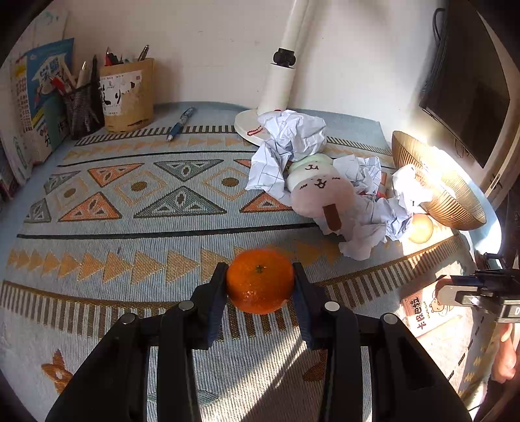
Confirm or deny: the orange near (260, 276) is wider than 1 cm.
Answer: yes
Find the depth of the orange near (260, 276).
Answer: 9.7 cm
